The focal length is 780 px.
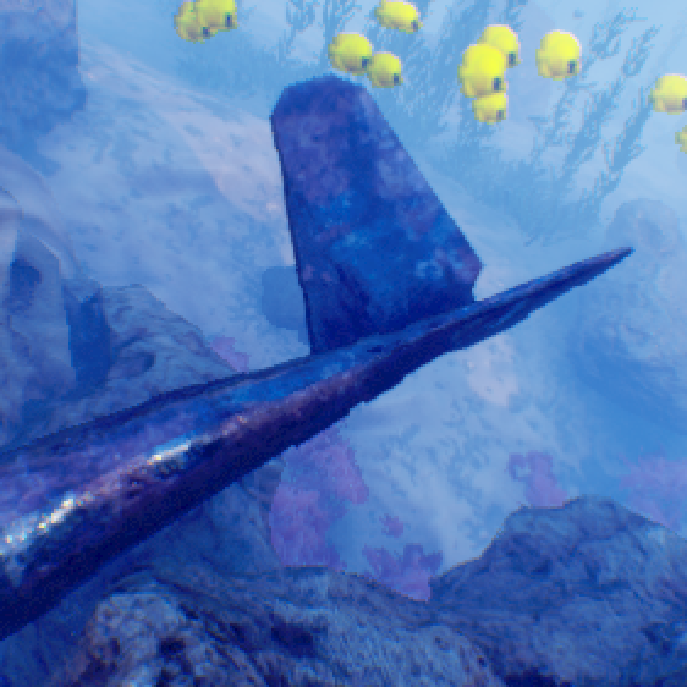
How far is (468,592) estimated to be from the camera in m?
6.88

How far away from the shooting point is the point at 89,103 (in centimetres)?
1418

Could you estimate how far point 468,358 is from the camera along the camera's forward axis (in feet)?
51.7

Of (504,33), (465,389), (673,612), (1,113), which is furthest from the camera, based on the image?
(465,389)

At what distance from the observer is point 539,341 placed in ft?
56.5

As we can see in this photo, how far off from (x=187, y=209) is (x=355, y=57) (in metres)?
6.33

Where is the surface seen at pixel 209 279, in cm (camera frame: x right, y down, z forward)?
(-232, -114, 1343)

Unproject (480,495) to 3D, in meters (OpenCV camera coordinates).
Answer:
(2.38, 2.59, 13.82)

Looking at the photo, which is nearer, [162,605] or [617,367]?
[162,605]

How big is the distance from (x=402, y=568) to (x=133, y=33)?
17.2 metres

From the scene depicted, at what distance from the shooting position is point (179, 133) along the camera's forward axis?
48.4 feet

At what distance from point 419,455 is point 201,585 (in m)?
9.06

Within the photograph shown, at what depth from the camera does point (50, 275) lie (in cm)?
853

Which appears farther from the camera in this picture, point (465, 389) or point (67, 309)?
point (465, 389)

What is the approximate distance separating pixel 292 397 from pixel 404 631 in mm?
1612

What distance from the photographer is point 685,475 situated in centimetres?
1593

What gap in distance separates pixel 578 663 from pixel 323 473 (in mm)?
7198

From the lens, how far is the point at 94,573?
18.7 ft

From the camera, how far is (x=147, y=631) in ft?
13.2

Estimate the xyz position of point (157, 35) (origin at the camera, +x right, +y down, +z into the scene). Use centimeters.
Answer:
(-537, -895, 2208)

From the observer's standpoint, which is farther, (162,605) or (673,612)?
(673,612)

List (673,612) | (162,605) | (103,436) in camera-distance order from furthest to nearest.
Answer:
(673,612)
(103,436)
(162,605)

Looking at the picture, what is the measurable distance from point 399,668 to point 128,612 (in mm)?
1589
